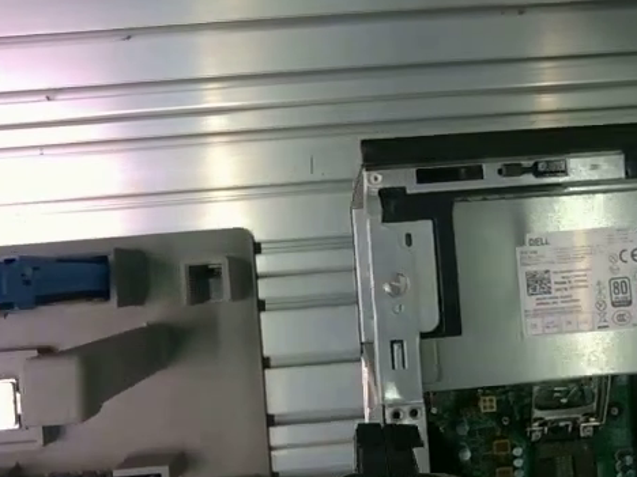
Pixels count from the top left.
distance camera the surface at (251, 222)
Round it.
38 cm.
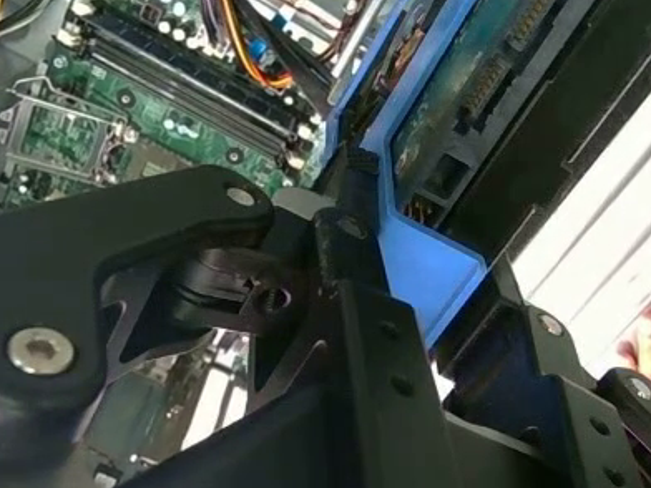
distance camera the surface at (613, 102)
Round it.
12 cm.
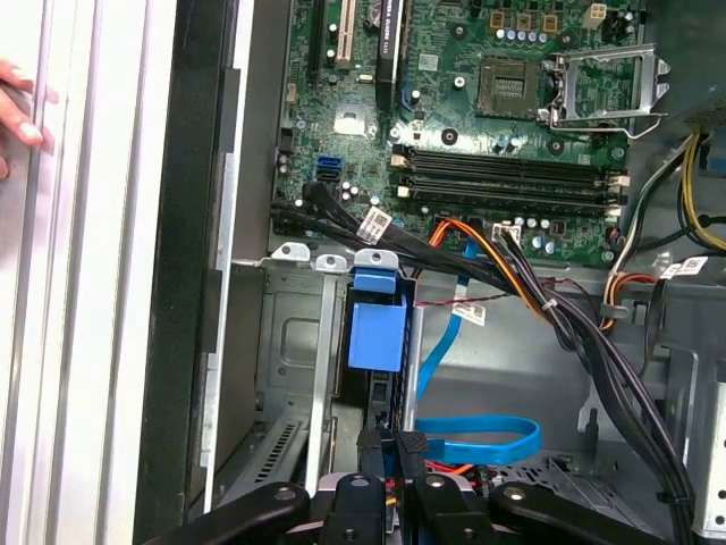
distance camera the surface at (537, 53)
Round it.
32 cm.
